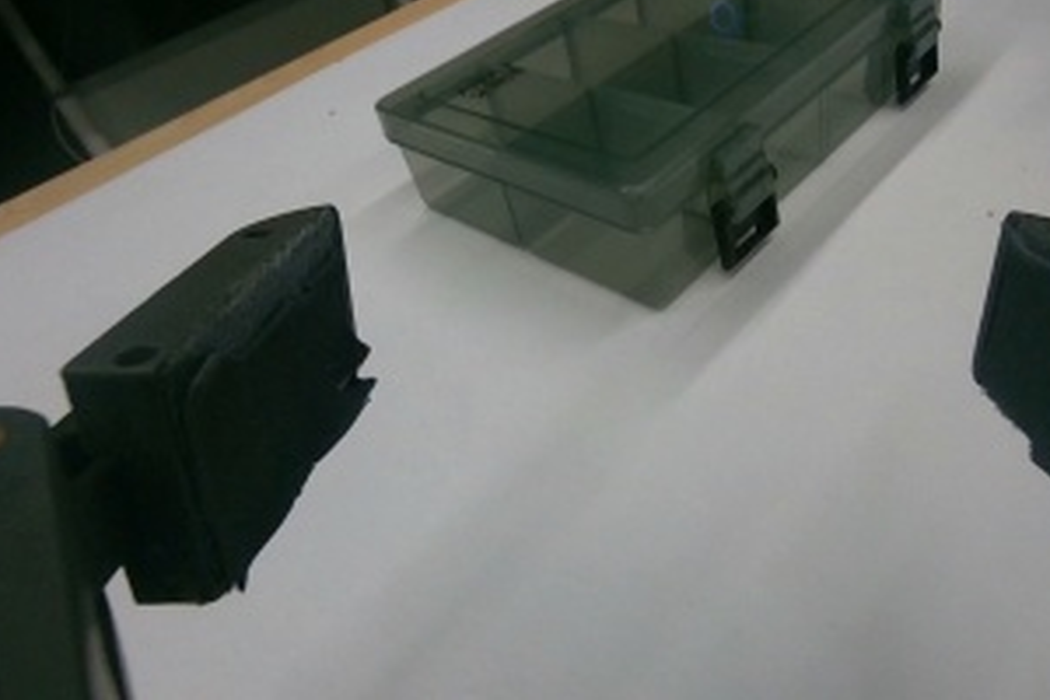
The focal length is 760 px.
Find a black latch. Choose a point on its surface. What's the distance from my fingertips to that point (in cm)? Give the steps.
Where the fingertips would meet: at (680, 293), depth: about 11.2 cm
Black latch: at (743, 176), depth: about 22.6 cm
Ahead = object depth - fingertip depth = 22.6 - 11.2 = 11.4 cm
Right of the fingertips: about 2.9 cm
Down from the fingertips: about -3.3 cm
Total distance = sqrt(ahead^2 + right^2 + down^2) = sqrt(11.4^2 + 2.9^2 + (-3.3)^2) = 12.2 cm
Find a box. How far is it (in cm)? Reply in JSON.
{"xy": [572, 159], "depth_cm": 22.4}
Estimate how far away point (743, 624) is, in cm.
15.7
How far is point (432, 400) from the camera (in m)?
0.22
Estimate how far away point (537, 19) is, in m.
0.33
